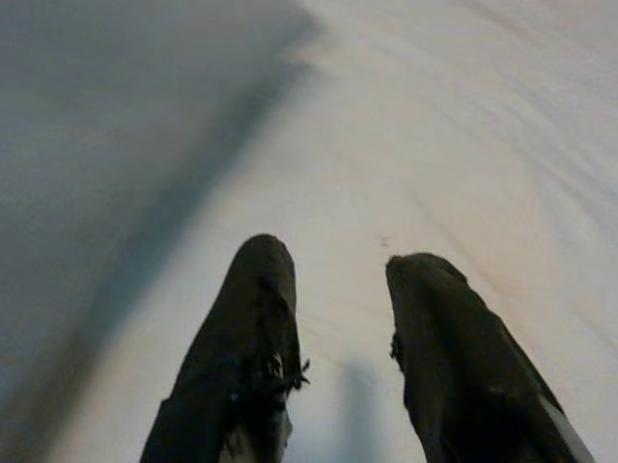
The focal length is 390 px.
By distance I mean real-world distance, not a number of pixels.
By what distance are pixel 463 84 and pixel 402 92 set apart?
65 millimetres

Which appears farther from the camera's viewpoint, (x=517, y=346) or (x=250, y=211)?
(x=250, y=211)

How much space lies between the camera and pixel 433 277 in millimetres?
80

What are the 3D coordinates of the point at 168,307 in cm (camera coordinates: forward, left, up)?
(20.0, 7.1, -3.9)

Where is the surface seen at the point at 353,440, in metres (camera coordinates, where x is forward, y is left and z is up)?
(0.164, -0.019, -0.088)

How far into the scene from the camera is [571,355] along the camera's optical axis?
202 millimetres

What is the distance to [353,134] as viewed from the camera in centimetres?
30.6

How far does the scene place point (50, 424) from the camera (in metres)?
0.166

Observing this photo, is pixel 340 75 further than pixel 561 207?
Yes

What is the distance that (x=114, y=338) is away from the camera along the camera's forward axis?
0.189 meters

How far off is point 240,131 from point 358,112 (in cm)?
10.0

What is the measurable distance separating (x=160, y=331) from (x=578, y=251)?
251mm

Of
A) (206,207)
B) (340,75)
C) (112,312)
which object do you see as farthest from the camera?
(340,75)

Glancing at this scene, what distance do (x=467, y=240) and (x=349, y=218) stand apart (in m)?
0.075

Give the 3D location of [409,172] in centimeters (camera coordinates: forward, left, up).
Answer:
(28.2, -7.3, 4.1)

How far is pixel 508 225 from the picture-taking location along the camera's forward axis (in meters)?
0.256

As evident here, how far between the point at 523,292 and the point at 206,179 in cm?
20.5

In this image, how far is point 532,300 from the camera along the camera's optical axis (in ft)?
0.726

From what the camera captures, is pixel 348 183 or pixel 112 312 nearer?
pixel 112 312

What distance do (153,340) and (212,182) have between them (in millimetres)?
110

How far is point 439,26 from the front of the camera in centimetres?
45.0

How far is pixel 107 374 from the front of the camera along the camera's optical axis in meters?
0.178

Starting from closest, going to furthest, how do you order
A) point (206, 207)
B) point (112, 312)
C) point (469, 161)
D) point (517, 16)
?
point (112, 312), point (206, 207), point (469, 161), point (517, 16)
